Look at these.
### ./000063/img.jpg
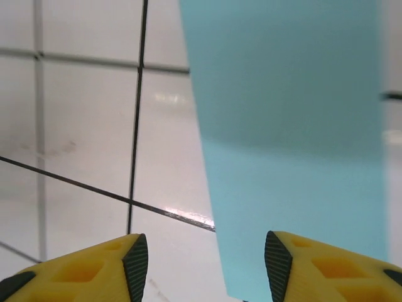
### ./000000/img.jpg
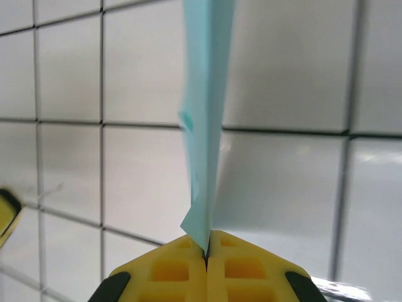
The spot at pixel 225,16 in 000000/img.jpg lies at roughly 18 centimetres from the camera.
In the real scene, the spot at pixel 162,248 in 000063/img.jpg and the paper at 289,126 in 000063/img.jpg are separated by 13 centimetres, point to point.
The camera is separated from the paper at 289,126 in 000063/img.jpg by 14 centimetres.
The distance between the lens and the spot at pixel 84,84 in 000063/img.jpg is 19 centimetres.
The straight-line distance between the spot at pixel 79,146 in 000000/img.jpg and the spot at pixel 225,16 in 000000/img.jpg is 18 centimetres.
